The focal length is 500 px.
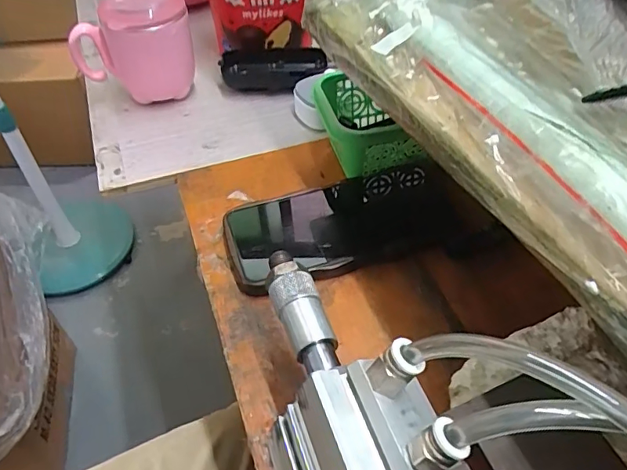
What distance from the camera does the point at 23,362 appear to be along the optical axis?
2.650ft

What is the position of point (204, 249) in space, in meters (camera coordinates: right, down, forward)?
(-0.081, 0.011, 0.363)

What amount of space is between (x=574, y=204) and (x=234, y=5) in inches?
15.96

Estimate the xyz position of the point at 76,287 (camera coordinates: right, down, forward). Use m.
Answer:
(-0.588, 0.131, 1.206)

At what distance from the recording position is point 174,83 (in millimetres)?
536

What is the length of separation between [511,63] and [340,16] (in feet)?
0.37

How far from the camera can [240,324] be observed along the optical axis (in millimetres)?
319

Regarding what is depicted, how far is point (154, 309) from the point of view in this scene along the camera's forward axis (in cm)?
119.3

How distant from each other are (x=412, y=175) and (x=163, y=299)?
939 mm

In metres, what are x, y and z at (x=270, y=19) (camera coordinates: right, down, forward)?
(-0.043, -0.214, 0.493)

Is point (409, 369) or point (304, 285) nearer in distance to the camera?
point (409, 369)

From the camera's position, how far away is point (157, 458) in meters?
0.43

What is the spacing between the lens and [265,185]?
412mm

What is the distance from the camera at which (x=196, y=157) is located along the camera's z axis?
1.443 ft

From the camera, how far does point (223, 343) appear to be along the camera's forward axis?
31.0 cm

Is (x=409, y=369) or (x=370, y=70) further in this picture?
(x=370, y=70)

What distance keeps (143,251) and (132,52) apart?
0.90 m

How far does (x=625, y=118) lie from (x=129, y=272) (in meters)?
1.21

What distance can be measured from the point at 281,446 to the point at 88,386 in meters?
1.01

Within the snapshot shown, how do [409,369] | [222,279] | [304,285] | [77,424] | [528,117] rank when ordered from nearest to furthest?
[409,369] → [528,117] → [304,285] → [222,279] → [77,424]

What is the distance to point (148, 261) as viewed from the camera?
1.28 meters

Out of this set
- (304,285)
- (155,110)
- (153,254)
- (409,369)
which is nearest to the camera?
(409,369)

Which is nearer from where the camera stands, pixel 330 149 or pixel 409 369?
pixel 409 369
